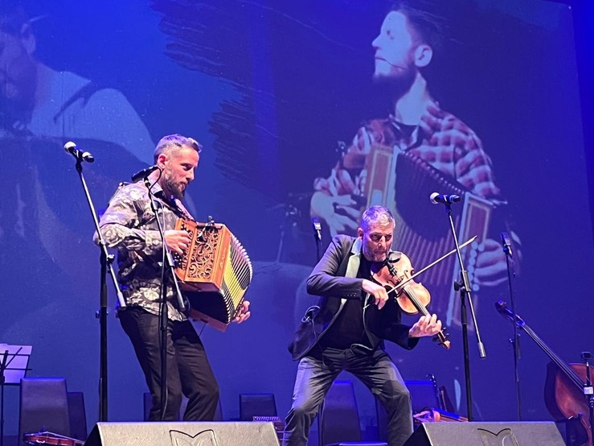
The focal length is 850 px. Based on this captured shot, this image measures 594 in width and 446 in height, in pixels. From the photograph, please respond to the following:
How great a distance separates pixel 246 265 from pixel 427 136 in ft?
14.4

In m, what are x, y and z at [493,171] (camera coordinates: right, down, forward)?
(2.00, -0.52, 8.66)

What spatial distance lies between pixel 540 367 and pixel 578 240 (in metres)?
1.39

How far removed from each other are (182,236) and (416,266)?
4.46 m

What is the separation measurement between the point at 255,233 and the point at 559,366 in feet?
10.0

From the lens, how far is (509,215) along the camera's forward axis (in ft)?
28.3

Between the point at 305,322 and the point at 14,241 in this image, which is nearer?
the point at 305,322

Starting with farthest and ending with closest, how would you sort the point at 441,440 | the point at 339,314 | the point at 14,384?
1. the point at 14,384
2. the point at 339,314
3. the point at 441,440

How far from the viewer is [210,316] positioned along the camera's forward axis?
4341mm

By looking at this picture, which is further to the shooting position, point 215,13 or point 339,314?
point 215,13

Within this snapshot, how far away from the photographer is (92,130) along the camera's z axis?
24.4ft

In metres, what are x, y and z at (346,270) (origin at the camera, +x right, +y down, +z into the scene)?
(0.30, 0.29, 5.12)

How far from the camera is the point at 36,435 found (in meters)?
6.04

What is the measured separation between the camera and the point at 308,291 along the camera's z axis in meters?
4.95

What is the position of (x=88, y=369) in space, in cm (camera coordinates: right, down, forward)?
(-179, 125, 721)

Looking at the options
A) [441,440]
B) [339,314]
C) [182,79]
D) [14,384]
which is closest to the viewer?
[441,440]

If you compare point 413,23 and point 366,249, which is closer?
point 366,249

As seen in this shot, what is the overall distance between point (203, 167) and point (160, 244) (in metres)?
3.70

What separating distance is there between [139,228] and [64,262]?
3267 mm

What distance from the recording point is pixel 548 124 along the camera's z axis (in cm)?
897

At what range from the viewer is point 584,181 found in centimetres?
899

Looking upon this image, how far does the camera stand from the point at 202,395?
4.15 meters

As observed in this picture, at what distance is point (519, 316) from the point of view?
8311mm
